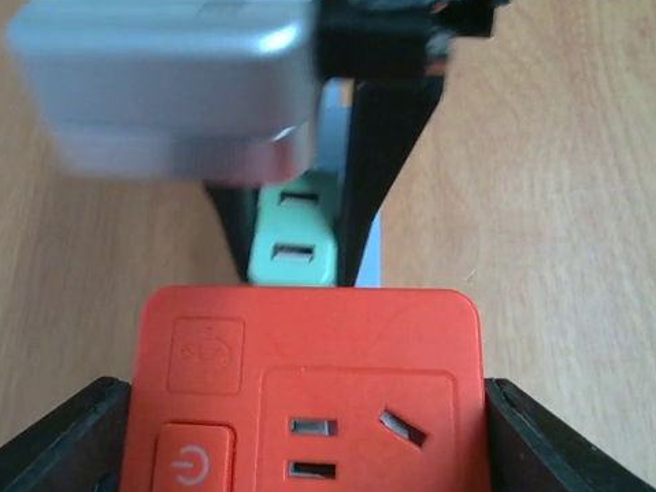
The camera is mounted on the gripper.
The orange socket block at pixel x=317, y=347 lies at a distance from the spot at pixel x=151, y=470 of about 3.3 cm.
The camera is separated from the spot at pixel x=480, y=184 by 24.6 cm.
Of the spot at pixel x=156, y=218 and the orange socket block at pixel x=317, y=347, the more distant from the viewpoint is the spot at pixel x=156, y=218.
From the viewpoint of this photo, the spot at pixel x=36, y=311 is 23.3 cm away.
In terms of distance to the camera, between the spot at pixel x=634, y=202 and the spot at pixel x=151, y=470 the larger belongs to the spot at pixel x=634, y=202.
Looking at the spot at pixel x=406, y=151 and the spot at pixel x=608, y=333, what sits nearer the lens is the spot at pixel x=406, y=151.
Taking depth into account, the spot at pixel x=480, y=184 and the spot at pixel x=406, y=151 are 12.1 cm apart.
